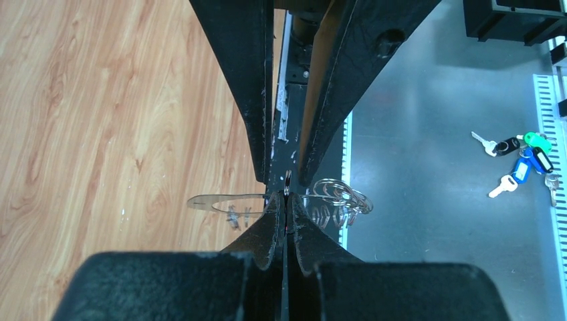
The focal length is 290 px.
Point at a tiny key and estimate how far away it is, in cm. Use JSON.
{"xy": [509, 185], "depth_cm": 47.5}
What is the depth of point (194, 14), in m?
0.526
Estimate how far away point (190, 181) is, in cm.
45.1
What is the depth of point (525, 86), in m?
0.525
